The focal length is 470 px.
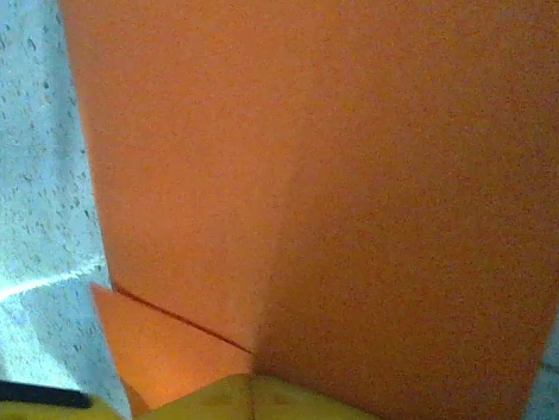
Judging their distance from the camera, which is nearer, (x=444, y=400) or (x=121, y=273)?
(x=444, y=400)

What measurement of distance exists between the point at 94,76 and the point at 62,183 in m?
0.04

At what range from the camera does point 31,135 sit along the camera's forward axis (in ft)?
0.45

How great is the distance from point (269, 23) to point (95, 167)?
6.6cm

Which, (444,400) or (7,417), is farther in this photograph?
(7,417)

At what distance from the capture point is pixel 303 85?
0.206 feet

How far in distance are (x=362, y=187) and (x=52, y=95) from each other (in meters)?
0.09

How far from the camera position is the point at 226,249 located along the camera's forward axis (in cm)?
8.5

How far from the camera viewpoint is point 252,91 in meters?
0.07

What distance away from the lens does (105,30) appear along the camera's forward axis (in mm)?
92

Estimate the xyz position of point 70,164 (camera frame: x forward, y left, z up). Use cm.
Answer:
(12.3, 5.7, 1.2)

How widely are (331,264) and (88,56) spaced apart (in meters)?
0.07

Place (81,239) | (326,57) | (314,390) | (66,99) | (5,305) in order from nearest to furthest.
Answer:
(326,57), (314,390), (66,99), (81,239), (5,305)

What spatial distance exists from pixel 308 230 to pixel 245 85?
0.02 meters

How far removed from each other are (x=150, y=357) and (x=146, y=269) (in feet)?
0.10

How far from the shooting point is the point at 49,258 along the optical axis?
0.16m

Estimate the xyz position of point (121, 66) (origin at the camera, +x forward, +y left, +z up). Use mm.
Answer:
(91, 31, 28)

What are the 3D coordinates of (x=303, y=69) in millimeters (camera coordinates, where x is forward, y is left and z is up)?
(62, -3, 18)

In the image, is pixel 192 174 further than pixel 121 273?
No

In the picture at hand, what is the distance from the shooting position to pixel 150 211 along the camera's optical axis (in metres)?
0.10

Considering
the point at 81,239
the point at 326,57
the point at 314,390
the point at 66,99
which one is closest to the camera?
the point at 326,57

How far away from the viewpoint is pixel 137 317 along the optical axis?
0.12 meters

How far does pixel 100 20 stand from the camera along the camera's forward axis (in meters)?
0.09
